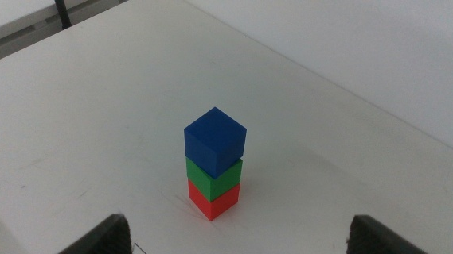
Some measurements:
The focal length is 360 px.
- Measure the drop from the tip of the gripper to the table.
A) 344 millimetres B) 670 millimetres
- A)
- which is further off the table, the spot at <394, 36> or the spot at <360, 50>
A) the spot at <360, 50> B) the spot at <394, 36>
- B)
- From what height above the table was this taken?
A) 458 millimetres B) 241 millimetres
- A)
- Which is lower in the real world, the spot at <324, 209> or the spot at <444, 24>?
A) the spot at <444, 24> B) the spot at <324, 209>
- B)
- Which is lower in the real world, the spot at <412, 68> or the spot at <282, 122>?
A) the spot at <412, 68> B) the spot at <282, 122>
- B)
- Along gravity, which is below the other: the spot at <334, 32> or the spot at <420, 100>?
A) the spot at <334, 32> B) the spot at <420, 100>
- B)
